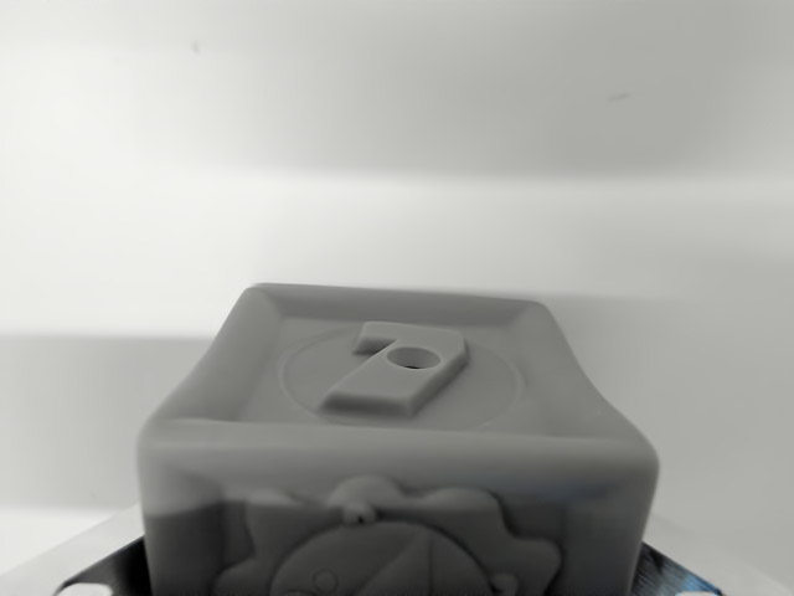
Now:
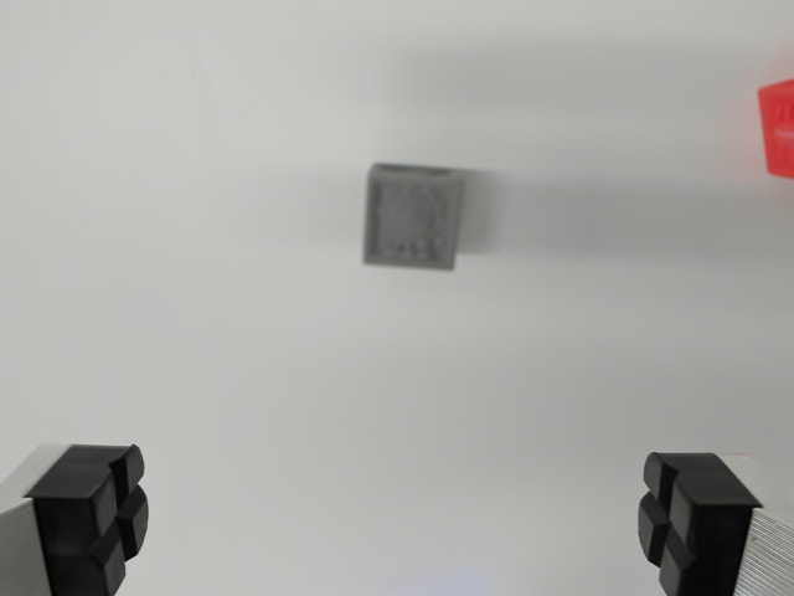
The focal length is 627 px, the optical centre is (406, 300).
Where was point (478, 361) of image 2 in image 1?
out of view
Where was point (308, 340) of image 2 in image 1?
out of view
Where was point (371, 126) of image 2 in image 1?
[238, 154]
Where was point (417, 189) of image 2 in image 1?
[415, 500]
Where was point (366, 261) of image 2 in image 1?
out of view
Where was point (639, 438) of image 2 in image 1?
out of view
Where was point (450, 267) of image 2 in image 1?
out of view
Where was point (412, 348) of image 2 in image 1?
out of view
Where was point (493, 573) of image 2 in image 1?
out of view
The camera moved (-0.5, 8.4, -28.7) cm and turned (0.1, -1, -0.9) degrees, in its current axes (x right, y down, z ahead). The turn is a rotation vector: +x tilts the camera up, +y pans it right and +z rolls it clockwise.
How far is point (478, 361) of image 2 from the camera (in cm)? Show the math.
Match in image 1: out of view, so can't triangulate
Depth: about 43.9 cm
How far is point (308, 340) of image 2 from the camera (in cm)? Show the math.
Match in image 1: out of view, so can't triangulate
Depth: about 43.7 cm
